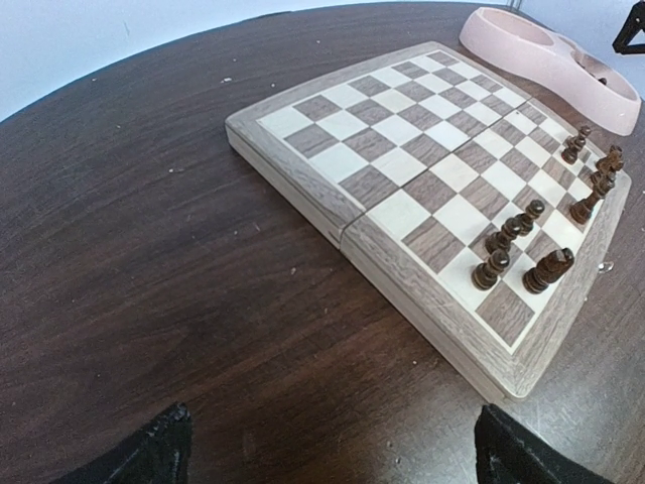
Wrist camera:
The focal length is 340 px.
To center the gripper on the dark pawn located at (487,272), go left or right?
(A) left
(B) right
B

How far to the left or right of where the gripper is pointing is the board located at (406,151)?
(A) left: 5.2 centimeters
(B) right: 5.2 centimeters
B

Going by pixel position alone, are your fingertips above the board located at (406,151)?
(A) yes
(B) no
B

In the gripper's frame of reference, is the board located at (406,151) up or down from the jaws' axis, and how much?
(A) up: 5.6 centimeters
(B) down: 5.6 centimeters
A

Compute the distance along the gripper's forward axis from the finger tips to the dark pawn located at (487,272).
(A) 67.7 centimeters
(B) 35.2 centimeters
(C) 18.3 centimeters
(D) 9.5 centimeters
D

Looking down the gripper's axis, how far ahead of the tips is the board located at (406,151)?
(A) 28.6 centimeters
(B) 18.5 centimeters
B

